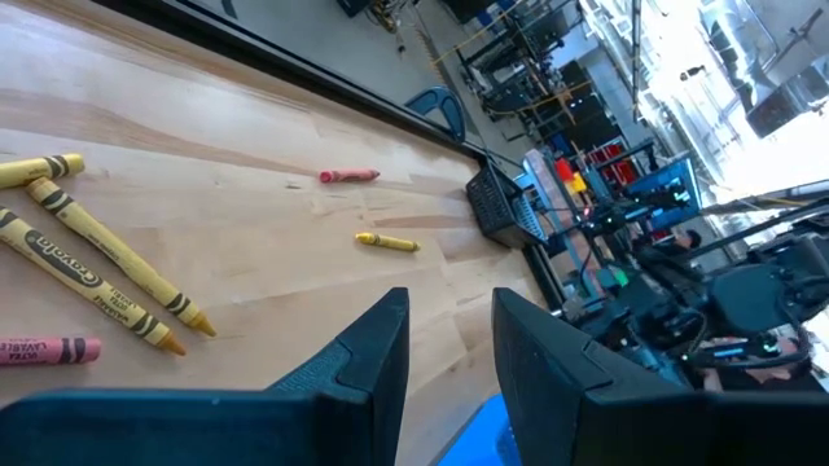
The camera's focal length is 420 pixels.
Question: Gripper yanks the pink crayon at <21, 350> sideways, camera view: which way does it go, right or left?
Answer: Right

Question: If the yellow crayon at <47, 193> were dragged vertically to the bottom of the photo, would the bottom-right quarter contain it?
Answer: No

